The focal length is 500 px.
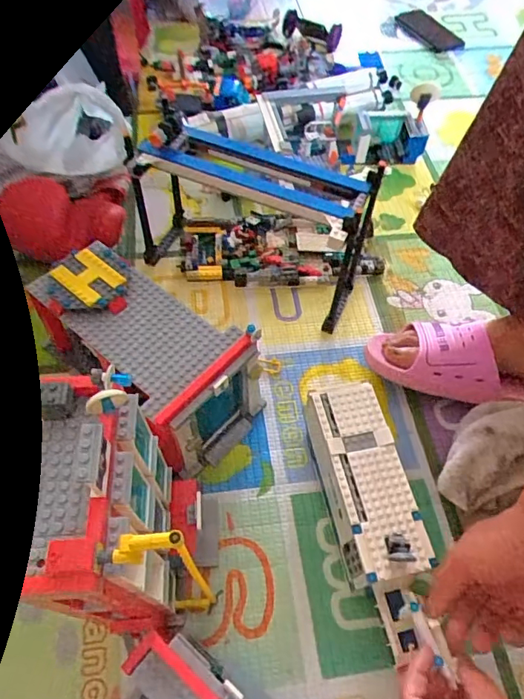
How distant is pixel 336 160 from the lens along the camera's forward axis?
81.3 cm

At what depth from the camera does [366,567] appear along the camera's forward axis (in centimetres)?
41.7

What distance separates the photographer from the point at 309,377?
609mm

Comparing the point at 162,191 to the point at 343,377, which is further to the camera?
the point at 162,191

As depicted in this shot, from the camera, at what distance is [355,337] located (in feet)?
2.101

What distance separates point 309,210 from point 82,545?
1.283 ft

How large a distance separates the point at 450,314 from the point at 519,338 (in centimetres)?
12.7

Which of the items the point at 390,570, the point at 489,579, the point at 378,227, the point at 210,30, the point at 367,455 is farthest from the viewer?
the point at 210,30

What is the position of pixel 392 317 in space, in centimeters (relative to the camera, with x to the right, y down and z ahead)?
(17.5, -4.3, 66.9)

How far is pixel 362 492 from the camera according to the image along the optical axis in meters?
0.452

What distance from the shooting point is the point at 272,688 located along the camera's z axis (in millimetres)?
433

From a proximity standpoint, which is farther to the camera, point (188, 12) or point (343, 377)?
point (188, 12)

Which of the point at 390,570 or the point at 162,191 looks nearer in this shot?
the point at 390,570

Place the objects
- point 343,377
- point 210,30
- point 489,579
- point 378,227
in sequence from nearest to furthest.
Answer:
point 489,579
point 343,377
point 378,227
point 210,30

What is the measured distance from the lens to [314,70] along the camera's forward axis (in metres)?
0.999

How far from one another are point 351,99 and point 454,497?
66.1cm

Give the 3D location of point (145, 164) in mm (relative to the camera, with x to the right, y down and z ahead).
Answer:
(-130, -207, 556)

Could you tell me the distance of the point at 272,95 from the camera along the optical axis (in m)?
0.734

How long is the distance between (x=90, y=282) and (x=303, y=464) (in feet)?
0.970

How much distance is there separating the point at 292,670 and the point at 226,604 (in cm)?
8.0

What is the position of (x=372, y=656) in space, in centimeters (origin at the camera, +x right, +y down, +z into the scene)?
(9.9, 27.6, 44.9)

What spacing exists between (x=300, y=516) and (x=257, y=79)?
0.800 metres

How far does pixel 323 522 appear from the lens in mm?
509
